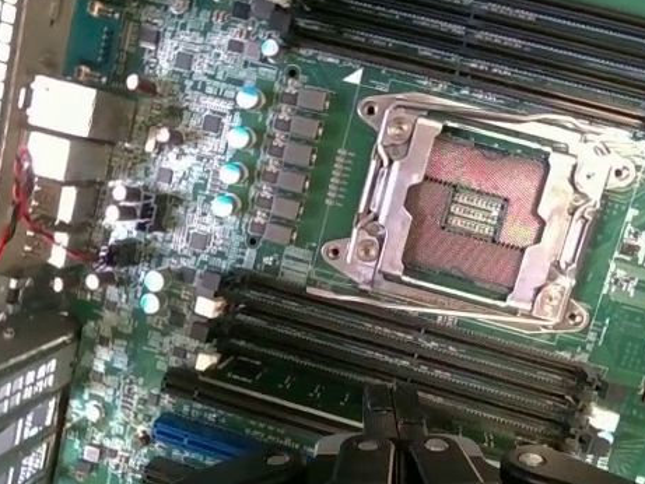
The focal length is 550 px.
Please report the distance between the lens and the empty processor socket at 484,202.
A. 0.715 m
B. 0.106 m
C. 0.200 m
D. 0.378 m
C.
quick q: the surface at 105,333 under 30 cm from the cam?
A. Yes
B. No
A.
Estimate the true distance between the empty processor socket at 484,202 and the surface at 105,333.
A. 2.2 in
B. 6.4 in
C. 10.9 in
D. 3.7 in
B.
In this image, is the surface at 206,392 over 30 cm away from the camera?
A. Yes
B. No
B.
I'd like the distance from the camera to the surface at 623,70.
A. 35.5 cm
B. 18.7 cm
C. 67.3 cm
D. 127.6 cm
B.
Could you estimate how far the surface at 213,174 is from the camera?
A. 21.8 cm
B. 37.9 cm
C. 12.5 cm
A.
